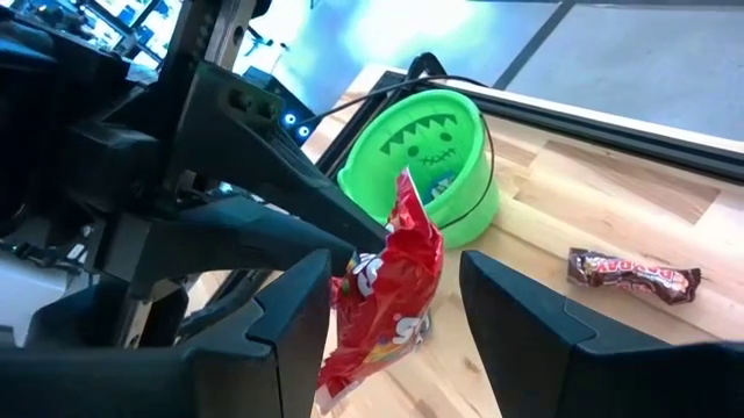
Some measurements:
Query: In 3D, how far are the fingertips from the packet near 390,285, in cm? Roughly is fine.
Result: 1 centimetre.
